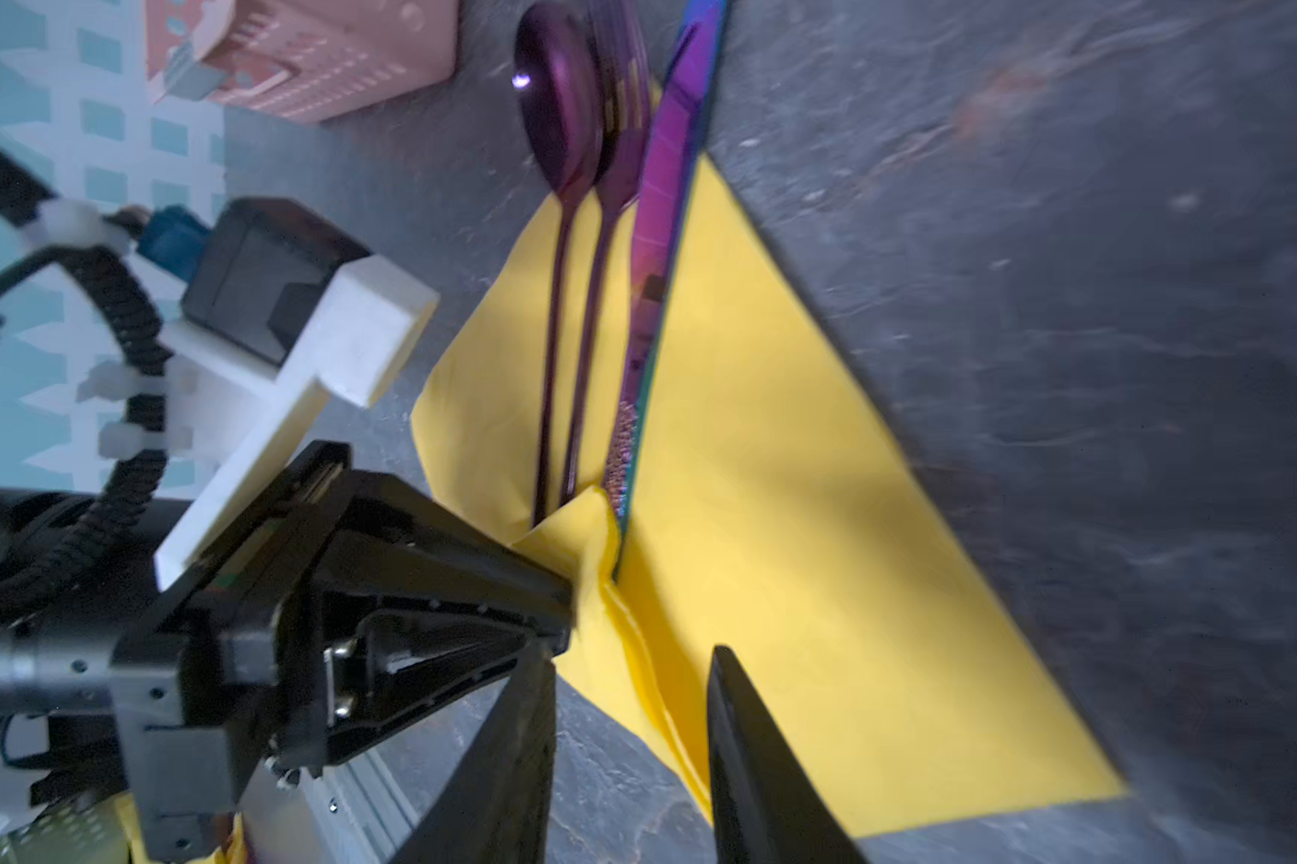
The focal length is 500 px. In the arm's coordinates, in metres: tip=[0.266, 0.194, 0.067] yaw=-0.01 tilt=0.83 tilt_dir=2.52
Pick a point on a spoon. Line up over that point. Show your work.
Spoon: pixel (556, 79)
Going straight down, the gripper lands at: (761, 591)
Gap right in the image ~ -0.056 m
Gap up in the image ~ 0.140 m
Image right, in the arm's axes = (cos(yaw), sin(yaw)) = (cos(-0.01), sin(-0.01)) = (1.000, -0.010)
Image up, in the arm's axes = (-sin(yaw), cos(yaw)) = (0.010, 1.000)
Move = gap right * image right + gap up * image up = -0.056 * (1.000, -0.010) + 0.140 * (0.010, 1.000) = (-0.055, 0.141) m
Target = tip + move = (0.266, 0.194) + (-0.055, 0.141) = (0.211, 0.335) m
Distance to move = sqrt((-0.055)**2 + 0.141**2) = 0.151 m
Lined up before moving (within 0.02 m)? 0.151 >= 0.02, so no
